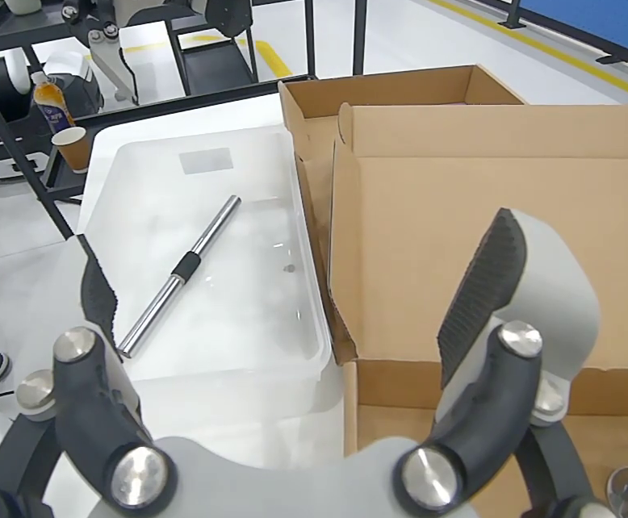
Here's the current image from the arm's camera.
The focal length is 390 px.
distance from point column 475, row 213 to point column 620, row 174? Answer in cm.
15.0 cm
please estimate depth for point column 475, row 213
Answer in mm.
335 mm
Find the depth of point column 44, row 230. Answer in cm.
132.0 cm
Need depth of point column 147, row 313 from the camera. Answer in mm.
374 mm
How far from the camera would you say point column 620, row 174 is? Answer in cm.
35.0 cm
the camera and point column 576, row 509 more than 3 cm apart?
yep
